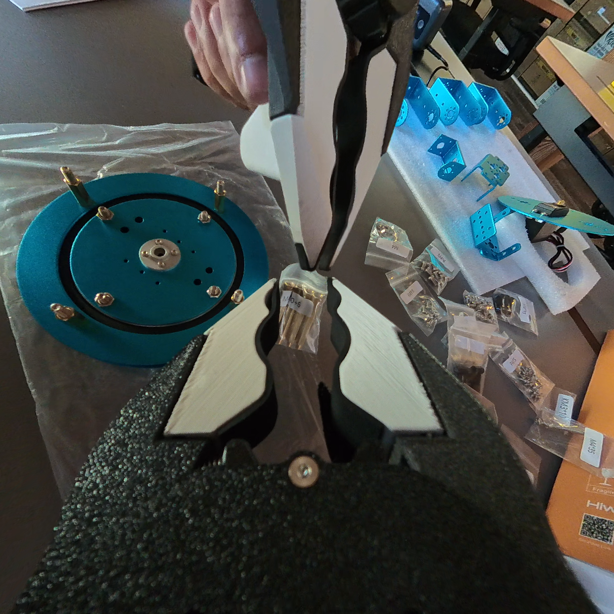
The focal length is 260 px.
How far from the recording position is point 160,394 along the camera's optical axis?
0.07 m

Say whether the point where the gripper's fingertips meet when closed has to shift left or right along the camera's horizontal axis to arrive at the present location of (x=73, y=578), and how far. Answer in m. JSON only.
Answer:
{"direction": "left", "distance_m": 0.035}

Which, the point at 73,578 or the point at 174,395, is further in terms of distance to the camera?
the point at 174,395

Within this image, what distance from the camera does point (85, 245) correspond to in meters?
0.13

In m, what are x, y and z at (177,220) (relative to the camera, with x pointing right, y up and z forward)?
(-0.079, 0.052, 0.156)

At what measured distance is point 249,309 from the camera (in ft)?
0.35

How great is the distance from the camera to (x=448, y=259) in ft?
0.86

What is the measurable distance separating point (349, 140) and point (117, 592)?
0.520ft

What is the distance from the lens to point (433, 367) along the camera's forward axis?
0.08 m

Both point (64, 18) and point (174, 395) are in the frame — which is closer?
point (174, 395)

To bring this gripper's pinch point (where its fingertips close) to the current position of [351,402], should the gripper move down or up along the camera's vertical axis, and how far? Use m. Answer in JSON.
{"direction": "down", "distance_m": 0.041}

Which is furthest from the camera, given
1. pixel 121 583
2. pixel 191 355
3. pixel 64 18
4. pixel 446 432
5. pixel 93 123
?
pixel 64 18

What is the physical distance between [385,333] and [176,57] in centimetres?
32.5

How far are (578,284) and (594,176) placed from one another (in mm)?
885

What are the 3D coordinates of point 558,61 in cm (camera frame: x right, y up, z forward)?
(77.6, 75.8, 79.4)

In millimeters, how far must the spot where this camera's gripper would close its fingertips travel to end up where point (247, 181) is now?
122

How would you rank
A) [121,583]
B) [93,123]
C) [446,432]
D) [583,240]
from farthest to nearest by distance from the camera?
1. [583,240]
2. [93,123]
3. [446,432]
4. [121,583]

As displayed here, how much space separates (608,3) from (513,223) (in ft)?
14.41

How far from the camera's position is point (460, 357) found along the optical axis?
21.1cm

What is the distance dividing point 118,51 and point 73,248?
21.7 centimetres

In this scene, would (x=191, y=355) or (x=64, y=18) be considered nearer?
(x=191, y=355)

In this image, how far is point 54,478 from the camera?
117mm

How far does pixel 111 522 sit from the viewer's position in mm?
47

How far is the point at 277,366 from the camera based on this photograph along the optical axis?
0.17 metres

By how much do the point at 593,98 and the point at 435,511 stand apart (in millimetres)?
1257

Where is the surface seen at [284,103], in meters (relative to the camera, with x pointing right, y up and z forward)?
(-0.008, 0.073, 0.092)

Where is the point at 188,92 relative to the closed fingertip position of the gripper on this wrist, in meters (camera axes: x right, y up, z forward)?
(-0.106, 0.177, 0.079)
